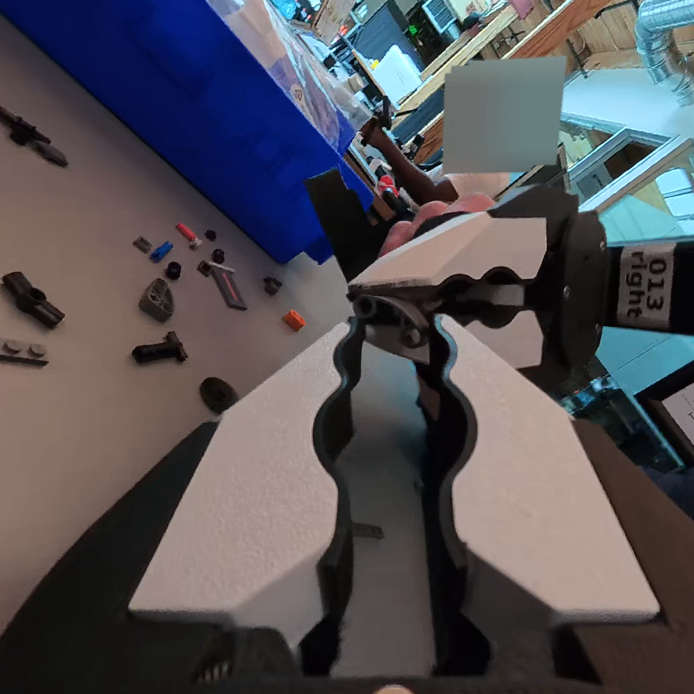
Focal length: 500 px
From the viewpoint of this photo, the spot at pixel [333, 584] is 7.1cm away.
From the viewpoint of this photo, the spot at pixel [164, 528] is 7.5cm away.
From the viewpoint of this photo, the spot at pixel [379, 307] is 16.1cm away.
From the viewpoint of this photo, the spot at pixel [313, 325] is 42.8cm away.
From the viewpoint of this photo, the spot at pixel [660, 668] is 5.1cm away.
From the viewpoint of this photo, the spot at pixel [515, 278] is 19.9cm away.
